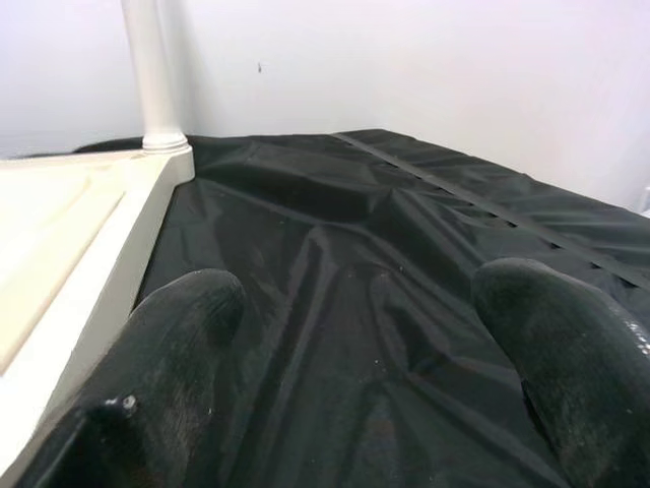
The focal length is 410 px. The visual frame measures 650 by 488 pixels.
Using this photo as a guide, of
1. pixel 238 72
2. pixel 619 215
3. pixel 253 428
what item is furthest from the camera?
pixel 238 72

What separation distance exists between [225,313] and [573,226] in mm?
341

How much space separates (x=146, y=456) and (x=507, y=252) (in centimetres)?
26.8

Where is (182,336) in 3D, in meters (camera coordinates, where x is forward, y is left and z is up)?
(0.070, 0.024, -0.017)

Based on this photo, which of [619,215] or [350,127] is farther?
[350,127]

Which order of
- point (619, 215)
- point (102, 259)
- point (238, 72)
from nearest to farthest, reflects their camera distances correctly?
point (102, 259), point (619, 215), point (238, 72)

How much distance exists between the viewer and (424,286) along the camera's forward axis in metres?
0.26

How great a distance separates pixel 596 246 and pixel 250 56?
1.599 ft

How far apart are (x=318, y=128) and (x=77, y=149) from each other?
1.097 feet

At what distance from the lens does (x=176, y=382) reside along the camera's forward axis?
6.6 centimetres

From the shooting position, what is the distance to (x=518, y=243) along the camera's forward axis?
0.29 metres

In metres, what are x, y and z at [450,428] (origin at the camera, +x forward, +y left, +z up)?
(0.171, -0.054, -0.080)

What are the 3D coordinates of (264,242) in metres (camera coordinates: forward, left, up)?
(0.323, 0.046, -0.003)

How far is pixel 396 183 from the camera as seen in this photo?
41.6 centimetres

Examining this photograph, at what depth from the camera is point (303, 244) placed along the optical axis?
319 mm

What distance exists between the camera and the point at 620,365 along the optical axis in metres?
0.06

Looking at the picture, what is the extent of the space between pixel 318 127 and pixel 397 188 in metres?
0.33

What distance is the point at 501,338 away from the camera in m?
0.09

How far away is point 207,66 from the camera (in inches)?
22.26

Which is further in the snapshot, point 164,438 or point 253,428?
point 253,428

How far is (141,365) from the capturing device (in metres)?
0.06

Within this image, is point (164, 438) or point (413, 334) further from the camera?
point (413, 334)

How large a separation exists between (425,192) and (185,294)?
1.137ft
